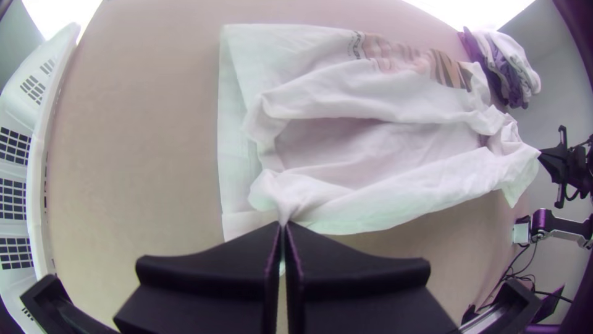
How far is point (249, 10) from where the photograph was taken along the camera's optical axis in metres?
0.233

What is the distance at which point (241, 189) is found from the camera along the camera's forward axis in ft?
0.612

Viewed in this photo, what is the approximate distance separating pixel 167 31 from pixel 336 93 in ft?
0.743

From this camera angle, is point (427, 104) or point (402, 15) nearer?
point (427, 104)

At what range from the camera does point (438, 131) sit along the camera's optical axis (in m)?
0.231

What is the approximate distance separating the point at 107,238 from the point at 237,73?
215 mm

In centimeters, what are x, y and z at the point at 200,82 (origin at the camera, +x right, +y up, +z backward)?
(-8.5, 9.3, -19.8)

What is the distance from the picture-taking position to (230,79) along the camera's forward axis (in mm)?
205

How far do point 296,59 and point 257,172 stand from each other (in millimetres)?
127

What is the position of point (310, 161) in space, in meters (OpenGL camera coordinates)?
(0.027, 0.009, -0.195)

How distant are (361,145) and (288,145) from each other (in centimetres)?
7.4

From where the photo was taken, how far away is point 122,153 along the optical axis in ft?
0.553

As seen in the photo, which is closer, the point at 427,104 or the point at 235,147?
the point at 235,147

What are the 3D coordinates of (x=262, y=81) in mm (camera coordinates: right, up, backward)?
(-19, 90, -199)

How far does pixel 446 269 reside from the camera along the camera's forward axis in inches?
8.53

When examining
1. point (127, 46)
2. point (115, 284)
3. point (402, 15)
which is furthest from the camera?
point (402, 15)

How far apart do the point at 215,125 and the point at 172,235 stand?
110mm

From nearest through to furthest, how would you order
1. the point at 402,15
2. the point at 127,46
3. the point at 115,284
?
the point at 115,284, the point at 127,46, the point at 402,15

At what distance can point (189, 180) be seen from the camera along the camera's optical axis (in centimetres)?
17.9

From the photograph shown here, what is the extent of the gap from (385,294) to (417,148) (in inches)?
9.13

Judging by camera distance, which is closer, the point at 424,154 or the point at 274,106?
the point at 274,106

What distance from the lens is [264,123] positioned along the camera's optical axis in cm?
18.2

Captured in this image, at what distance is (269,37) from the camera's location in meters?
0.207
